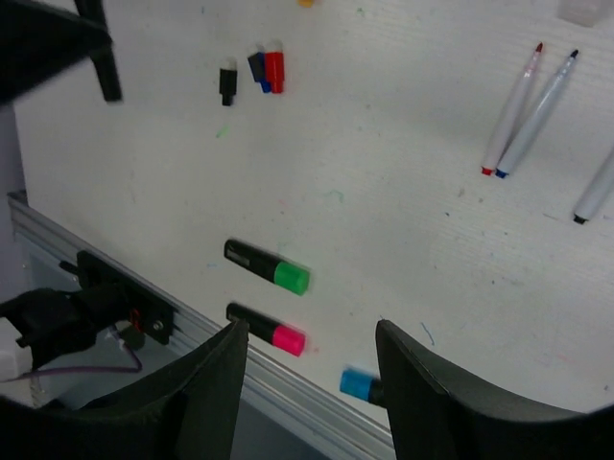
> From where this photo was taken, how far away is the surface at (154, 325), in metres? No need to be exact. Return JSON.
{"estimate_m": 0.54}
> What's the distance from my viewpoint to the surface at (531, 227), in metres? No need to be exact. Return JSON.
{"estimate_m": 0.27}
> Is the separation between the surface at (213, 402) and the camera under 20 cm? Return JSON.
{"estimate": true}
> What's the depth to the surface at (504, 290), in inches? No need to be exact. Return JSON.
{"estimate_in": 12}
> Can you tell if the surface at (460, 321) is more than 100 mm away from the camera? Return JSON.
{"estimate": true}
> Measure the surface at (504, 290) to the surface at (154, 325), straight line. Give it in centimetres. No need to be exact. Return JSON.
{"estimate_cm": 46}
